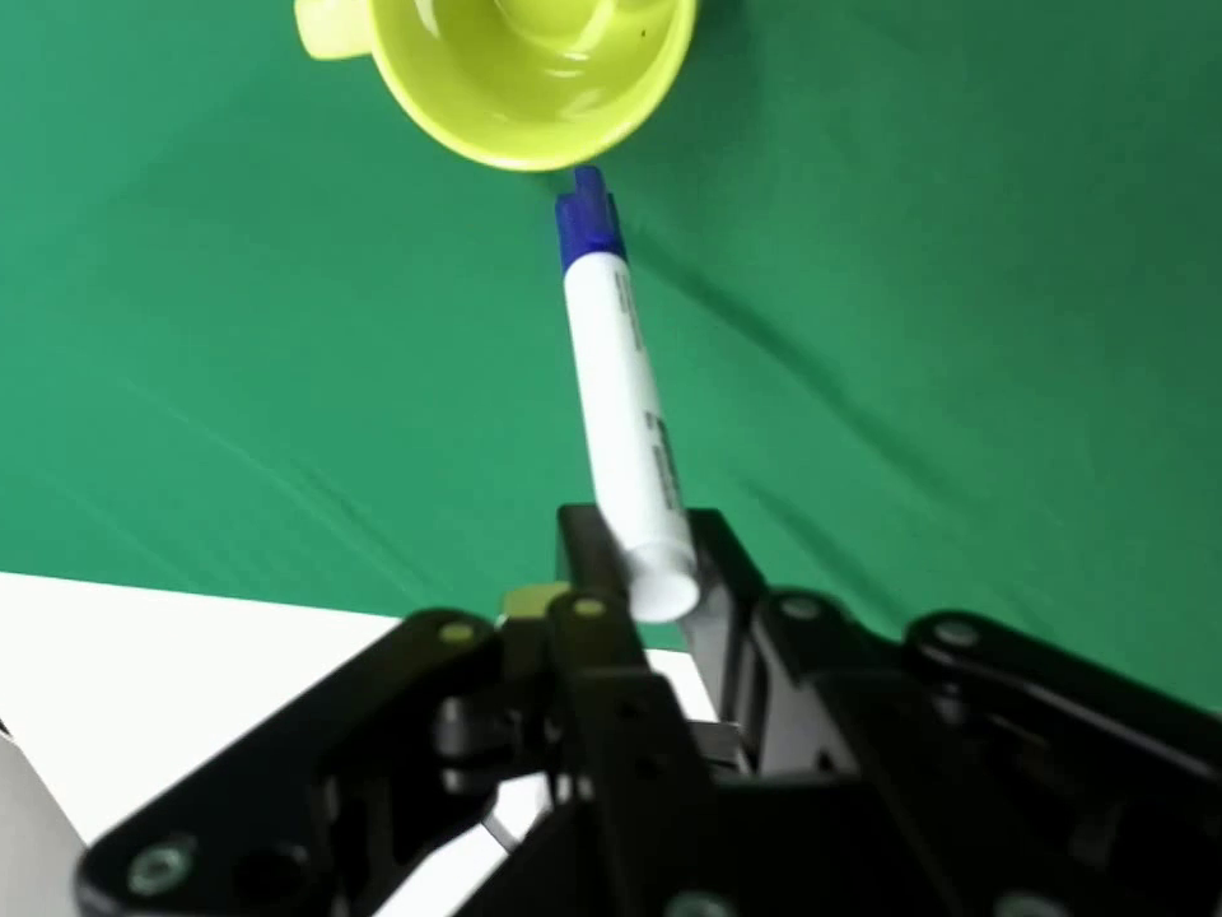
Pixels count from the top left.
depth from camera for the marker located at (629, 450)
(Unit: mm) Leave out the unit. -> 165
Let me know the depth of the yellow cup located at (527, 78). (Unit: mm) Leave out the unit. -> 294
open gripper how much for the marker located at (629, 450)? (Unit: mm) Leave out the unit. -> 14
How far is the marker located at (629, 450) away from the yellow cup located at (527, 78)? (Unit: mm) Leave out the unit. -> 175
